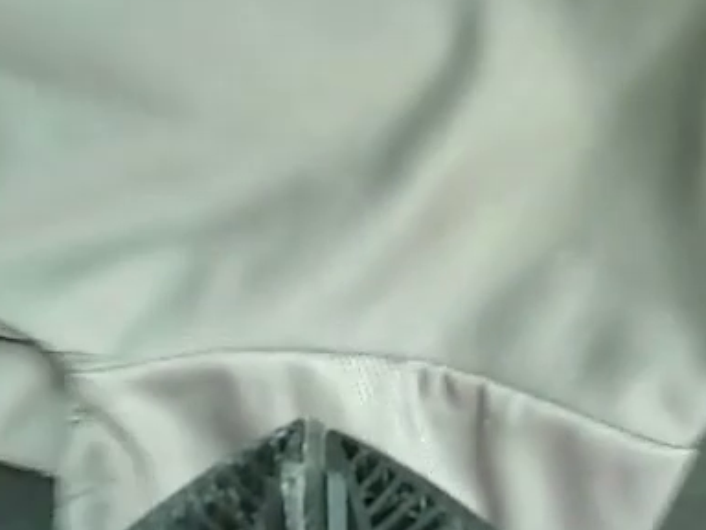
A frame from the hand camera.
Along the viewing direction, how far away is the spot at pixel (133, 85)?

Approximately 17.8 centimeters.

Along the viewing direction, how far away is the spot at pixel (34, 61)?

Approximately 18.5 centimeters.

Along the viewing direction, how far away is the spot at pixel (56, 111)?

Approximately 17.4 centimeters.

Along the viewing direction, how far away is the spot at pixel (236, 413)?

Approximately 16.3 centimeters.

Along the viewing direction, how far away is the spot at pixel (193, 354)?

Approximately 16.5 centimeters.

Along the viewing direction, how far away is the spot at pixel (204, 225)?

Approximately 17.0 centimeters.

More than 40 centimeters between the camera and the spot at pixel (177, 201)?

No

